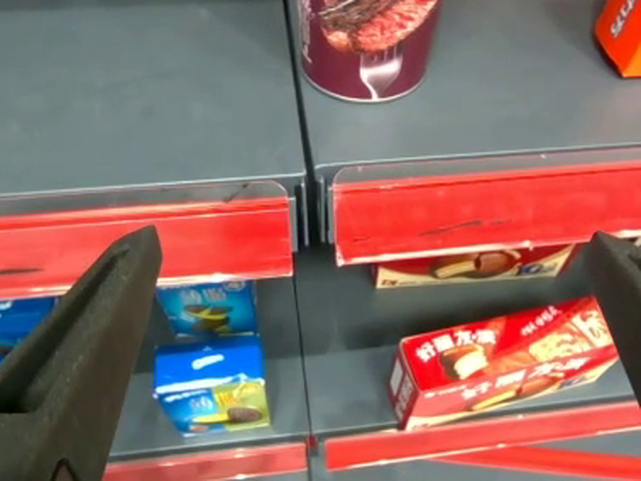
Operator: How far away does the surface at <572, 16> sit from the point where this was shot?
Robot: That's 0.307 m.
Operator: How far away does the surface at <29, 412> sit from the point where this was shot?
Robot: That's 0.079 m.
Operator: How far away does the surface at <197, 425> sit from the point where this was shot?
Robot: That's 0.521 m.
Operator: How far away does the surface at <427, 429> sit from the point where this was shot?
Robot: That's 0.555 m.
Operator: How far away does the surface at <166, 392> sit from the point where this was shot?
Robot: That's 0.461 m.
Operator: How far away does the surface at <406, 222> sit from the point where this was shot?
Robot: That's 0.254 m.
